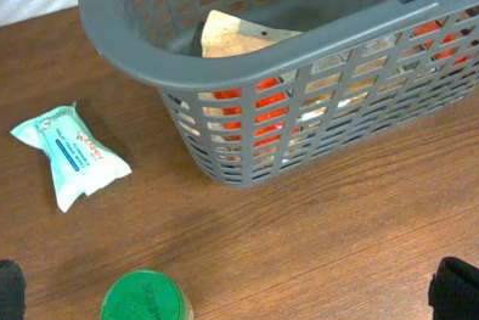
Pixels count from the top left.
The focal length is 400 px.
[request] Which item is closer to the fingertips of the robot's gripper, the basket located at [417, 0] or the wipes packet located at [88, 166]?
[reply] basket
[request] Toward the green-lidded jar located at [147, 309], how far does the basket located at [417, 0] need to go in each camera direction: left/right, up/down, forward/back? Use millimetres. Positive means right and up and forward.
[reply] [-167, -208, 114]
